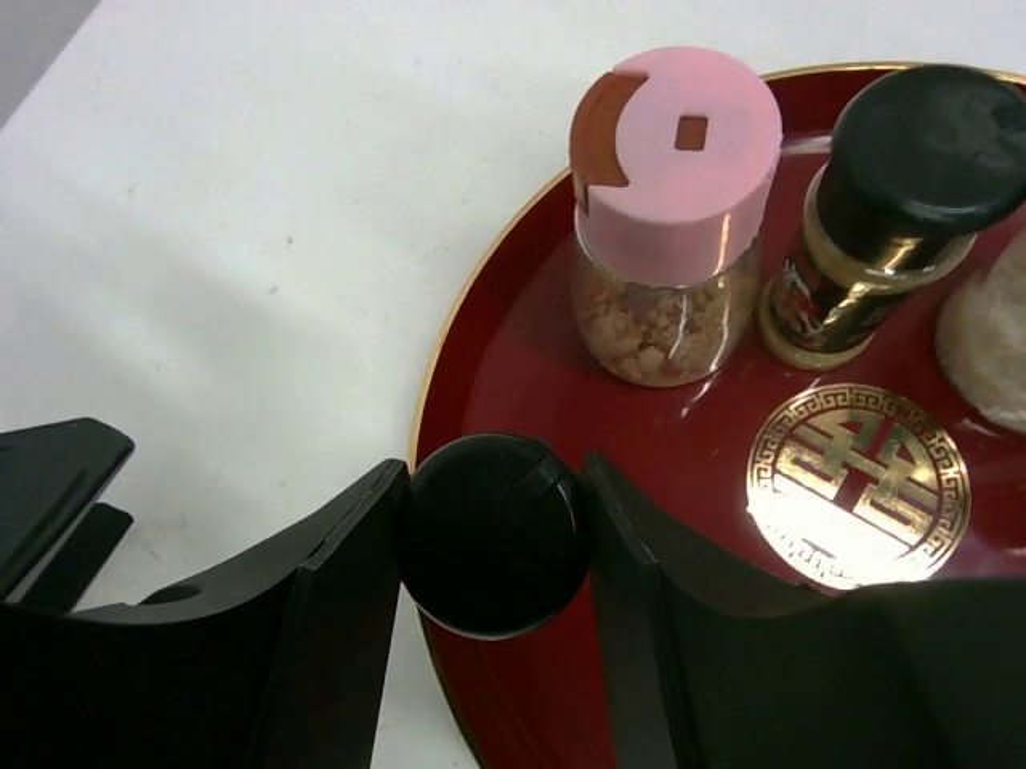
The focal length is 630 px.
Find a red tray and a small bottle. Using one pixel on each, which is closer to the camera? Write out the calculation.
Red tray: at (515, 369), depth ≈ 24.5 cm
Small bottle: at (675, 132), depth ≈ 13.8 cm
Compare the depths: 13.8 < 24.5
Closer: small bottle
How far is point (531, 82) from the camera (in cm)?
28.2
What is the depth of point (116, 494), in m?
0.269
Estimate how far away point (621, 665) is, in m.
0.097
